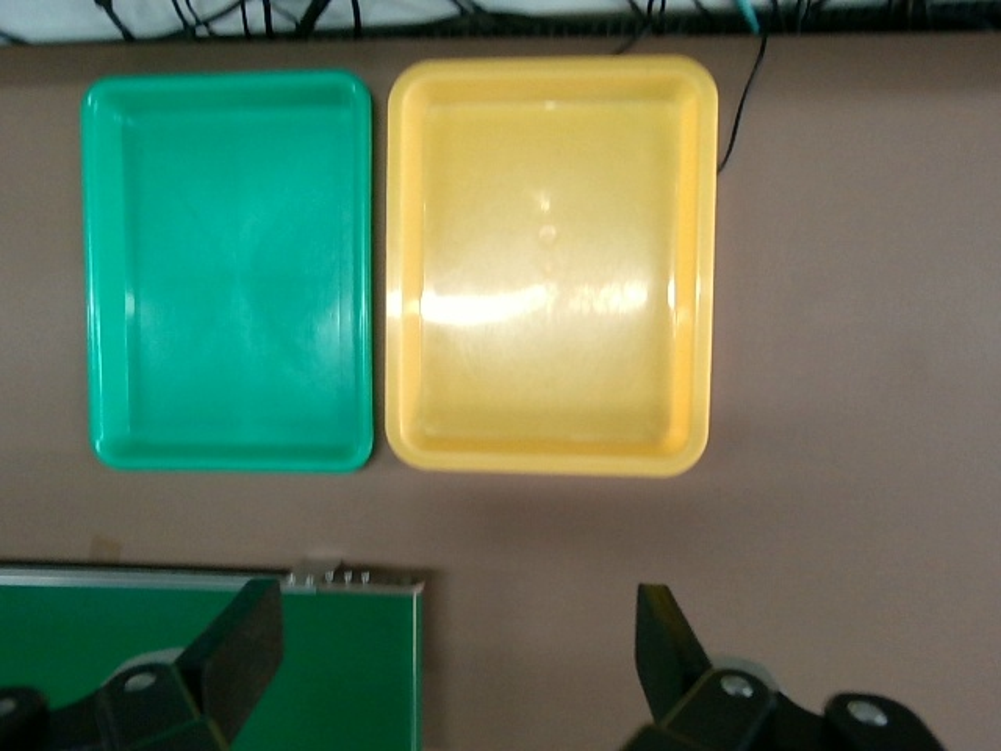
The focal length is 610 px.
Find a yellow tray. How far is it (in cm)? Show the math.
Location: (551, 191)
Edge pixels: (547, 472), (554, 59)
Size in the image = √((554 - 547)² + (472 - 59)²) = 413 px
True size ≈ 33.8 cm
Distance = focal length × true size / size in the image = 610 × 33.8 / 413 = 49.9 cm
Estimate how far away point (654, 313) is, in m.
0.512
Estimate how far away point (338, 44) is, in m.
0.521
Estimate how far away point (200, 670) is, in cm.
11.3
